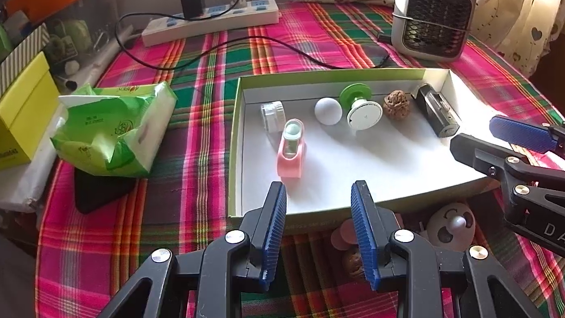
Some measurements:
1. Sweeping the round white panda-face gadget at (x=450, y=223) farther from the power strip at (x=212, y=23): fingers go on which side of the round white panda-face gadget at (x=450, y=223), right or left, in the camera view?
Left.
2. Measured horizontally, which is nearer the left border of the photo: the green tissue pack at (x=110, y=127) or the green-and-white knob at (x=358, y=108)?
The green tissue pack.
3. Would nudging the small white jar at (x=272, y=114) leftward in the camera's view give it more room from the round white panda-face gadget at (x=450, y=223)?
Yes.
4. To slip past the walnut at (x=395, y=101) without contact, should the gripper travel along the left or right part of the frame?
Left.
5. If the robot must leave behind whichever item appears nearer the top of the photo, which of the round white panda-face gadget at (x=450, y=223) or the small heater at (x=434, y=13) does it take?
The round white panda-face gadget.
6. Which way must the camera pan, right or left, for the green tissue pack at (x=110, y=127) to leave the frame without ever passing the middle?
Right.
